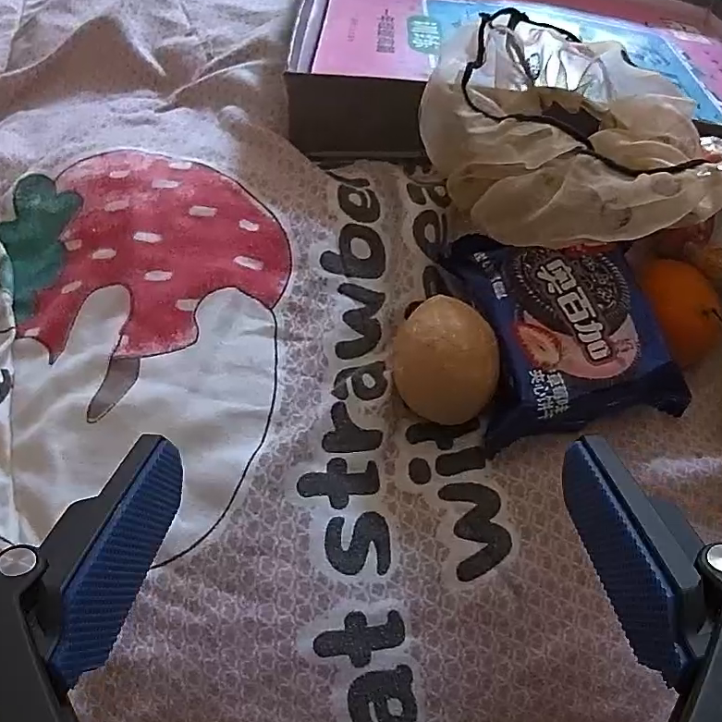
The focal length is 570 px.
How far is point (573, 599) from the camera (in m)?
0.126
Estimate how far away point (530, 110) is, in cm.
17.2
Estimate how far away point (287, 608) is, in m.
0.121
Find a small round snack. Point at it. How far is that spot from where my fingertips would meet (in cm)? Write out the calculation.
Where the fingertips would meet: pixel (376, 438), depth ≈ 13.1 cm
Small round snack: pixel (445, 349), depth ≈ 14.9 cm
Forward = object depth − fingertip depth = 14.9 − 13.1 = 1.8 cm
Right of the fingertips ≈ 1.8 cm
Down from the fingertips ≈ -1.9 cm
Distance = √(forward² + right² + down²) = √(1.8² + 1.8² + (-1.9)²) = 3.2 cm
